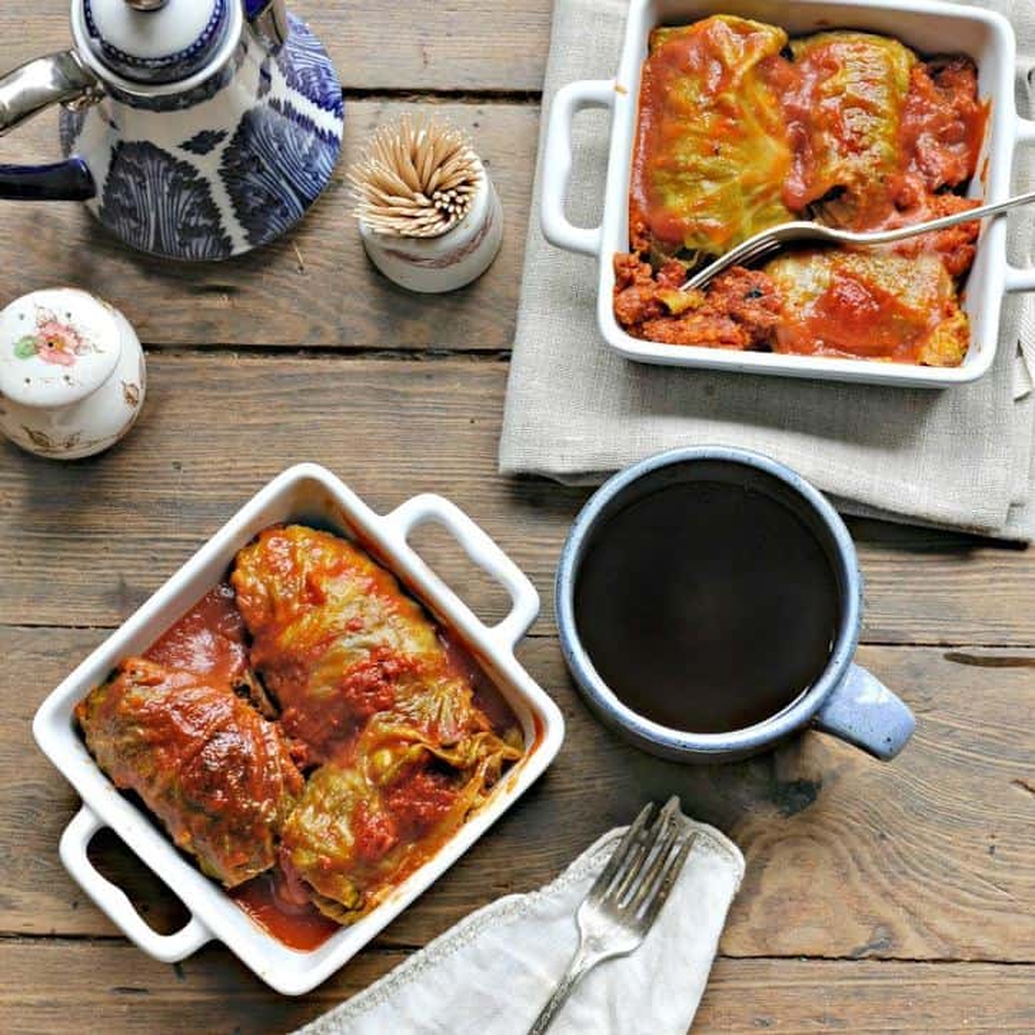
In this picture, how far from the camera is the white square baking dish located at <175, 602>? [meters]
0.719 m
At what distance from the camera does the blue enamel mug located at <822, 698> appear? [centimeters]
67.2 cm
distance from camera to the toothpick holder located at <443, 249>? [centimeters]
73.9 cm
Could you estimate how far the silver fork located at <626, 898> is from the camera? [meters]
0.732 m
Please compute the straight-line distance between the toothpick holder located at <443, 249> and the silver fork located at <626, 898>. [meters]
0.228 m
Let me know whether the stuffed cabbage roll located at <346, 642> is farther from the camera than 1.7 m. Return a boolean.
False
